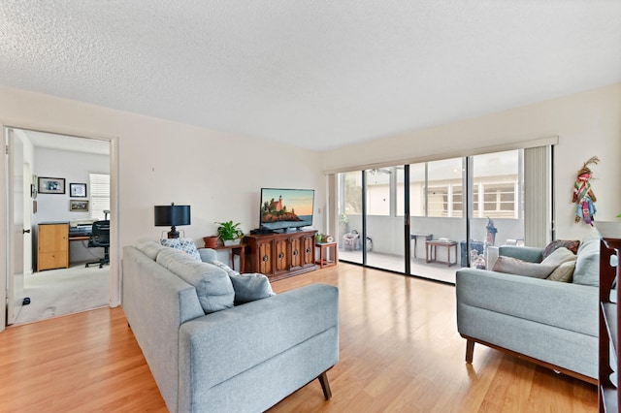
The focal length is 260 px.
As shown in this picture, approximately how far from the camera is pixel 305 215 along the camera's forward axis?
5.04m

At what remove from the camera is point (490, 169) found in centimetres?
368

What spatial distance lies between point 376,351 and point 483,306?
90 cm

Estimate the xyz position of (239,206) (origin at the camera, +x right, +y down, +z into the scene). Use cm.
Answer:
(-119, 1, 438)

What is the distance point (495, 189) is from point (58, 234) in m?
7.55

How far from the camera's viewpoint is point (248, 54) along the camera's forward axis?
6.62 ft

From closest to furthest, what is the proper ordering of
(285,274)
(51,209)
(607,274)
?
(607,274) → (285,274) → (51,209)

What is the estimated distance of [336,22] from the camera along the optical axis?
1.66 m

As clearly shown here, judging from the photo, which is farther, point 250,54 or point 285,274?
point 285,274

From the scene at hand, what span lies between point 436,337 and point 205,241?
312 cm

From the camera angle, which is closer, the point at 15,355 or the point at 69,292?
the point at 15,355

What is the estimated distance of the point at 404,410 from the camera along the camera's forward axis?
1558 millimetres

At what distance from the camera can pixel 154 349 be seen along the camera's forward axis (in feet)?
5.12

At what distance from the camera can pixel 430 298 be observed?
11.0ft

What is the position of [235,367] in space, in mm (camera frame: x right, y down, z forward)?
(-354, 760, 1233)

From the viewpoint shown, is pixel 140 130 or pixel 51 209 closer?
pixel 140 130

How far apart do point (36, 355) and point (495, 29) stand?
4241mm

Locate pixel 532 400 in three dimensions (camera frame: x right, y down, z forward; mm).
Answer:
(1366, 1199, 1616)

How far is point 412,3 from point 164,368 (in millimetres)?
2445

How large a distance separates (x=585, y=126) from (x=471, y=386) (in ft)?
9.61

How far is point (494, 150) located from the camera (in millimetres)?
3377

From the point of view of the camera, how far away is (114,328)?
2.64 metres

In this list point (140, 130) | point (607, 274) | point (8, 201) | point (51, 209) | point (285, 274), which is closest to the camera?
point (607, 274)
